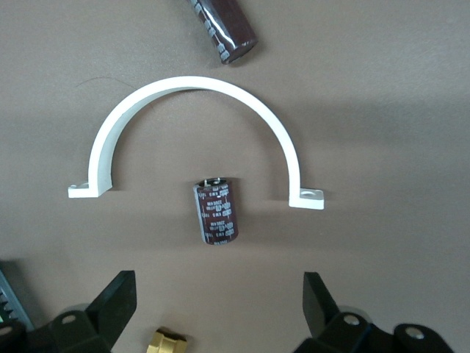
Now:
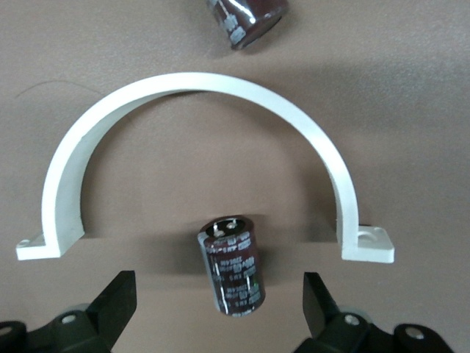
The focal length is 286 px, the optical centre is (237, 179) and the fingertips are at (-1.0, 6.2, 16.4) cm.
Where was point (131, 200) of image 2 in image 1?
[148, 163]
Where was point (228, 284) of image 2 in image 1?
[211, 220]
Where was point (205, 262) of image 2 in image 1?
[197, 204]
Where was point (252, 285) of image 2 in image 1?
[228, 223]
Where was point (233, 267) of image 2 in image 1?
[216, 207]
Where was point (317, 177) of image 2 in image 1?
[276, 152]
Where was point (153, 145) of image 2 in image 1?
[166, 125]
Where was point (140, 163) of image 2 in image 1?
[156, 137]
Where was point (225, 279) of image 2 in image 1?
[209, 216]
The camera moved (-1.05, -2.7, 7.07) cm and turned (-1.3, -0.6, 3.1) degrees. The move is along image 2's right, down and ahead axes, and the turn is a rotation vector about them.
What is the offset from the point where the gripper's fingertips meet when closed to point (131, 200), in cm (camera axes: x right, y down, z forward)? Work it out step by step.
Same point in image 1: (148, 163)
Lens distortion: small
Corrected for the turn = (148, 163) rotated by (1.3, 0.6, -3.1) degrees = (150, 161)
Shift in y = 161 - 200 = -39 px
Pixels from centre = 161 - 179 = -18 px
Depth = (focal length * move down - pixels from centre * move ahead) / shift = (286 * (-2.7) - (-18) * 7.07) / (-39) = (-772.2 - (-127.26)) / (-39) = -644.94 / (-39) = 16.5 cm
Right of the camera = (x - centre x) * depth / focal length = (131 - 237) * 16.5 / 286 = -6.1 cm
Down from the camera = (y - centre y) * depth / focal length = (200 - 179) * 16.5 / 286 = 1.2 cm
From the fingertips = (right, down, depth) - fingertips = (-6.1, 1.2, 16.5) - (-1.0, 6.2, 16.4) = (-5.1, -5.0, 0.1) cm
Between the fingers? no
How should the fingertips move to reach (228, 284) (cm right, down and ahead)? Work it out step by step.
Same point in image 1: (211, 220)
Lens distortion: small
Corrected for the turn = (211, 220) rotated by (1.3, 0.6, -3.1) degrees = (216, 215)
Shift in y = 215 - 284 = -69 px
Pixels from centre = 215 - 179 = 36 px
Depth = (focal length * move down - pixels from centre * move ahead) / shift = (286 * (-2.7) - 36 * 7.07) / (-69) = (-772.2 - 254.52) / (-69) = -1026.72 / (-69) = 14.9 cm
Right of the camera = (x - centre x) * depth / focal length = (228 - 237) * 14.9 / 286 = -0.5 cm
Down from the camera = (y - centre y) * depth / focal length = (284 - 179) * 14.9 / 286 = 5.5 cm
From the fingertips = (right, down, depth) - fingertips = (-0.5, 5.5, 14.9) - (-1.0, 6.2, 16.4) = (0.5, -0.7, -1.5) cm
Between the fingers? yes
